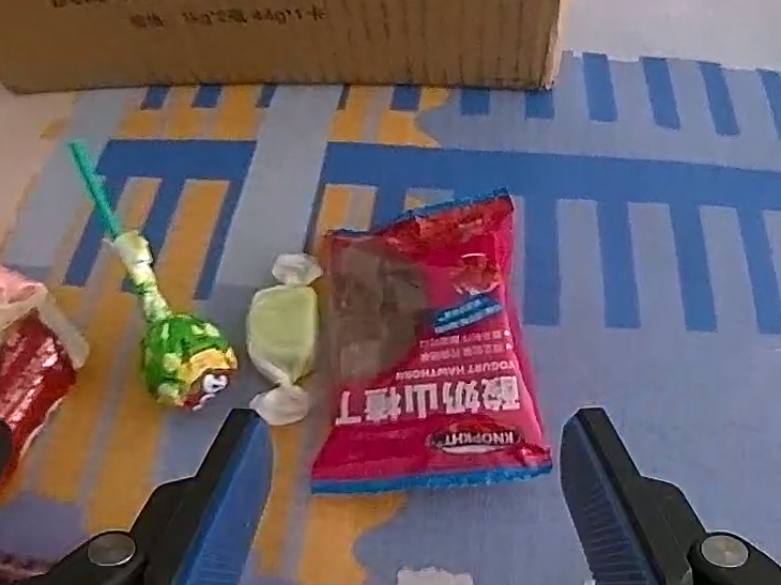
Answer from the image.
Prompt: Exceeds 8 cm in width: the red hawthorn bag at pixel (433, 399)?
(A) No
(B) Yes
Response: A

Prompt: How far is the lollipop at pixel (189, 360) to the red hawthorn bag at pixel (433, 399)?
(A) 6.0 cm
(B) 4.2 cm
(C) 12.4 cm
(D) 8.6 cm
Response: A

